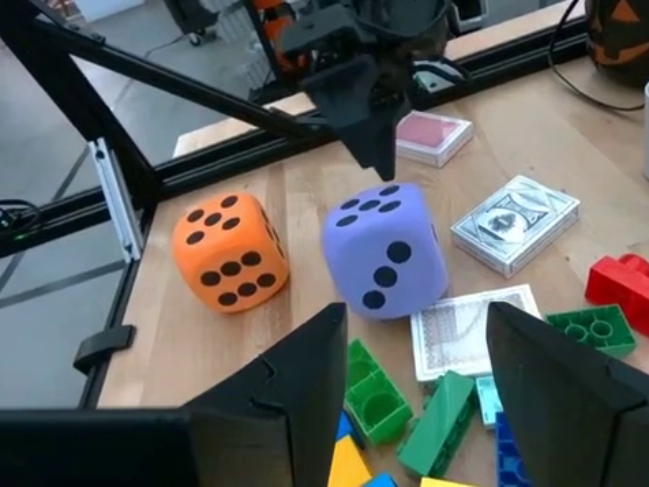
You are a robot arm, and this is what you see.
From the hand camera, give the blue brick near x=510, y=465's vertical offset from the gripper centerline.

Down by 14.5 centimeters

In the wrist view, how should the gripper be shifted to sit in line with the yellow brick near x=349, y=465?

Left by 2.5 centimeters and down by 15.6 centimeters

For alignment with the blue brick near x=510, y=465, is a rightward move of the end effector required? Answer yes or no.

Yes

Project the fingertip-to-blue brick near x=510, y=465 vector onto the approach axis: how long is it?

Approx. 8.8 centimeters

If I wanted my jaws lined up with the small green brick near x=379, y=409, how far would I slide sideways?

Left by 0.8 centimeters

How far away along the pointing direction is the yellow brick near x=349, y=465 from the gripper fingertips?

Approx. 9.9 centimeters

From the tips of the fingers, how far forward along the approach axis is the small green brick near x=379, y=409?

Approx. 12.6 centimeters

